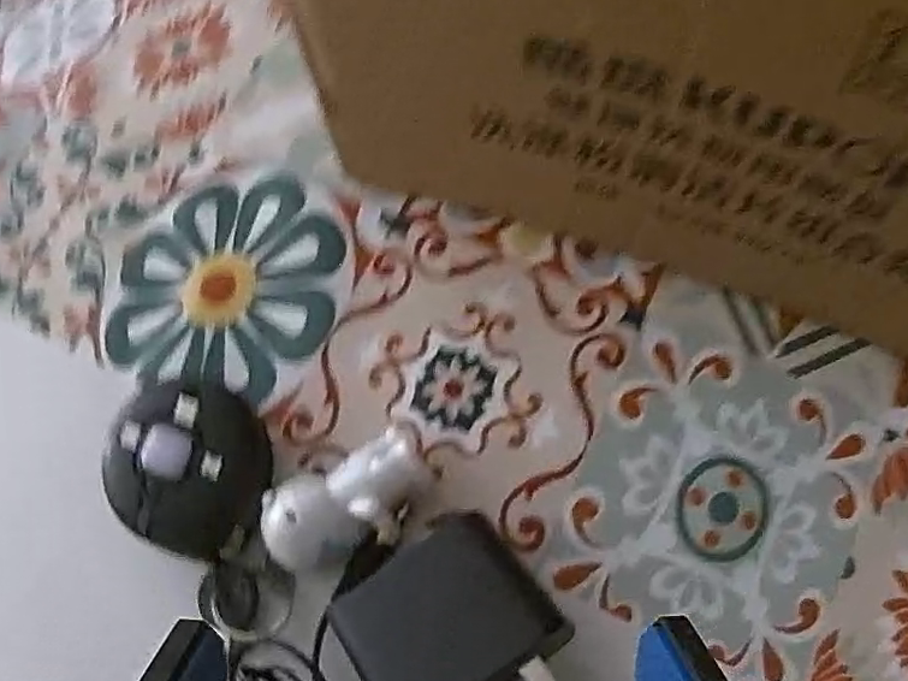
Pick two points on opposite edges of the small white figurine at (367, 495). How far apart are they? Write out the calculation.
Physical size ≈ 5.1 cm
Endpoints: (265, 547), (428, 465)
Size in pixels = √((428 - 265)² + (547 - 465)²) = 182 px
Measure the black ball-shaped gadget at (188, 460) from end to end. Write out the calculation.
Physical size ≈ 5.2 cm
Endpoints: (159, 546), (216, 382)
Size in pixels = √((216 - 159)² + (546 - 382)²) = 174 px
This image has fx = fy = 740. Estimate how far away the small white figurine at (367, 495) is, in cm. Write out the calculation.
Distance from the camera = focal length × physical size / size in pixels = 740 × 5.1 / 182 = 20.7 cm
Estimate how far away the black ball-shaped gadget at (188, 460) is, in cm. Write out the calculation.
Distance from the camera = focal length × physical size / size in pixels = 740 × 5.2 / 174 = 22.1 cm
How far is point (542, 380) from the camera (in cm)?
23.0
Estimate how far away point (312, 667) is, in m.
0.203
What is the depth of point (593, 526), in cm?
21.7
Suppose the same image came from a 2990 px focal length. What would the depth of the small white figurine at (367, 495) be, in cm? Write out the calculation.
Distance from the camera = focal length × physical size / size in pixels = 2990 × 5.1 / 182 = 83.8 cm
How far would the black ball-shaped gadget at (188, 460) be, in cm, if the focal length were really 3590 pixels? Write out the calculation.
Distance from the camera = focal length × physical size / size in pixels = 3590 × 5.2 / 174 = 107.3 cm
